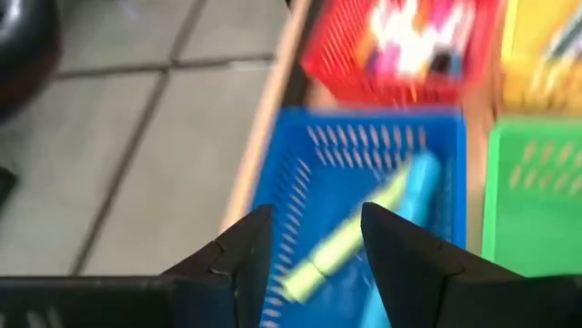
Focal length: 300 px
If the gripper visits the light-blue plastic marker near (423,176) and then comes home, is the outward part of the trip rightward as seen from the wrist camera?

yes

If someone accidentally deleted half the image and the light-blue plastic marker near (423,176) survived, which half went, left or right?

left

